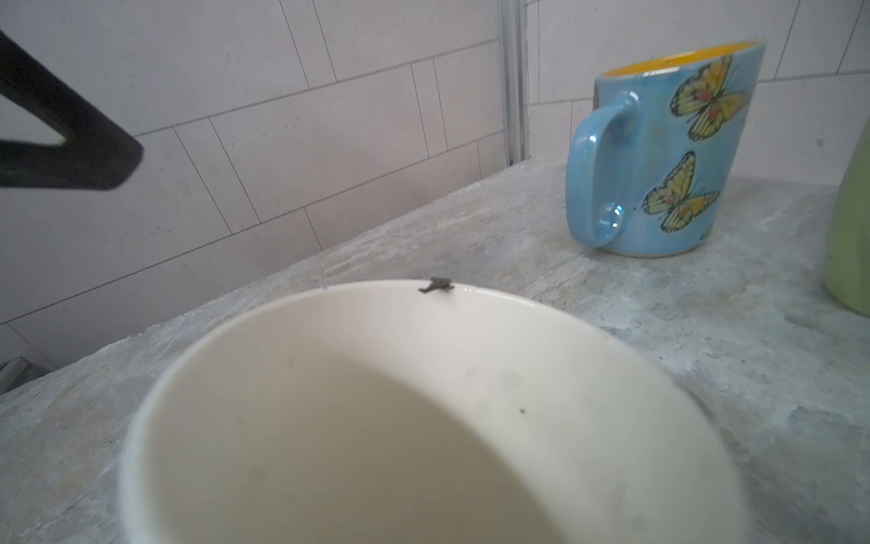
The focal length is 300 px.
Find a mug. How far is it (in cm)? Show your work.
Pixel: (657, 138)
Edges: (585, 118), (733, 160)
Apparent size = √((733 - 585)² + (160 - 118)²) = 154 px
True size ≈ 10.2 cm
Depth = focal length · true size / apparent size = 300 · 10.2 / 154 = 19.9 cm
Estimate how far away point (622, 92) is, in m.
0.19
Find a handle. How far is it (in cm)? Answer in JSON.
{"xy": [605, 210], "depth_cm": 22.2}
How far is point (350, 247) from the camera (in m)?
0.39
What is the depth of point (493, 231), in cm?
32.8
